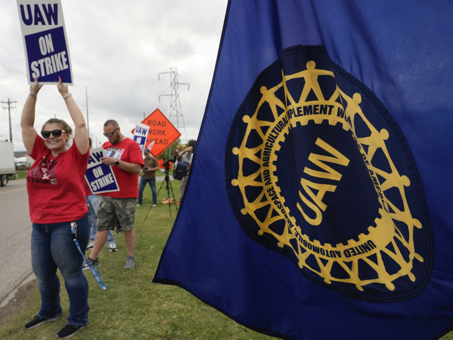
Input: Does the black shoe seen at column 38, row 322 fit in 0.1 m of space side to side? Return a boolean.
Output: True
Input: Looking at this picture, how long is the black shoe seen at column 38, row 322?
Output: 0.31 m.
Input: How long do you think the man in red shirt seen at column 121, row 197 is?
Output: 1.60 m.
Input: Which is the more distant of the black shoe seen at column 38, row 322 and the man in red shirt seen at column 121, row 197?
Output: The man in red shirt.
